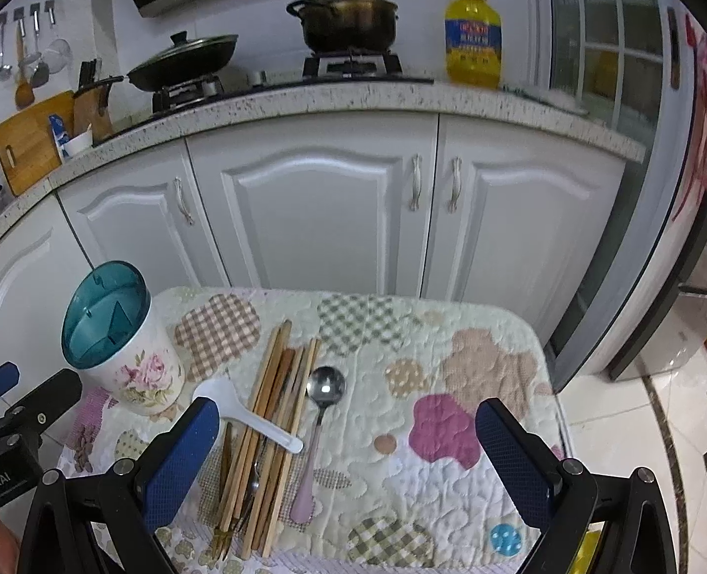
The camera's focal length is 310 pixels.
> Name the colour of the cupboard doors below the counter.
White or pale grey
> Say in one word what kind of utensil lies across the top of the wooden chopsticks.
Spoon
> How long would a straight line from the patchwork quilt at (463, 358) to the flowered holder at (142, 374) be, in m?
Roughly 0.343 m
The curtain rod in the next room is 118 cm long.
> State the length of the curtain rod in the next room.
The curtain rod is 118 cm long.
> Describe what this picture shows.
Two black gripper fingers reach over a quilted cloth holding chopsticks, spoons and a floral container, with a kitchen counter and stove behind.
